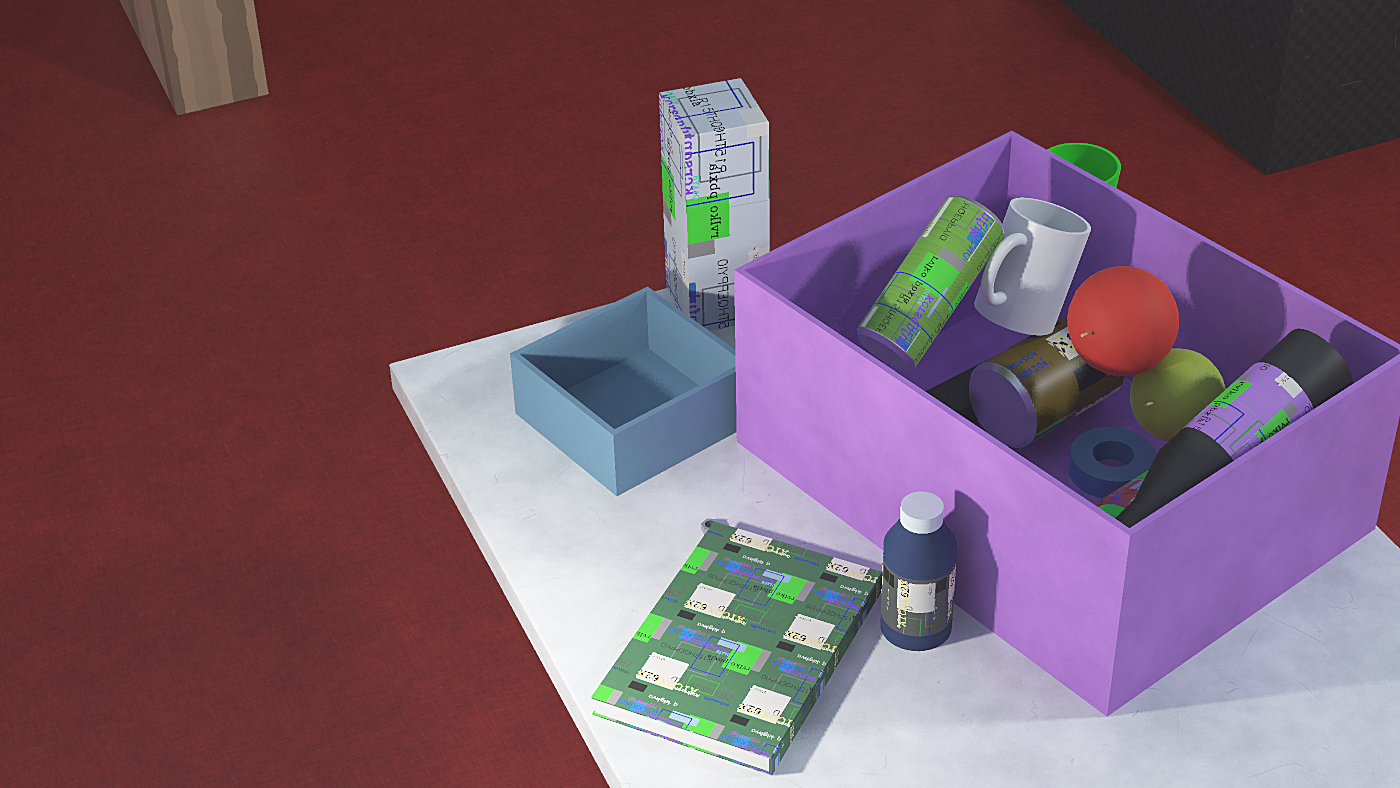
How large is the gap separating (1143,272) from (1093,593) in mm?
266

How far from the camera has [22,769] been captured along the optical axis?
2.523m

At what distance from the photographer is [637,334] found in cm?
191.9

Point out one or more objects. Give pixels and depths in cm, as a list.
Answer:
- can (930, 282): 171.9 cm
- book (739, 647): 163.3 cm

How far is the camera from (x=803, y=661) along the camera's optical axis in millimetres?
1621

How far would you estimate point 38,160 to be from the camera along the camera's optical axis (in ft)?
11.513

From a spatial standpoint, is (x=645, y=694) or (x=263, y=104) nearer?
(x=645, y=694)

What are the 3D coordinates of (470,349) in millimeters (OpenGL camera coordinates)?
(-196, 38, -1946)

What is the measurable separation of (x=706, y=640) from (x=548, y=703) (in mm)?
977

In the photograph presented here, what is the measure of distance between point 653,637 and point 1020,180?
52.5 cm

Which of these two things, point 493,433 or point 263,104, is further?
point 263,104

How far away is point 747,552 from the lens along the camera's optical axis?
5.616ft

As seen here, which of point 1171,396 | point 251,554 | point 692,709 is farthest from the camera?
point 251,554

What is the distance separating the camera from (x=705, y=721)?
5.175 ft

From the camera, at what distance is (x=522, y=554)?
1.741 m

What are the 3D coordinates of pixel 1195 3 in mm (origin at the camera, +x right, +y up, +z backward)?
(748, 590, -3447)

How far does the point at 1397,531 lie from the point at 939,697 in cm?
135.0

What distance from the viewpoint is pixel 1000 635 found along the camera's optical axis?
1659mm
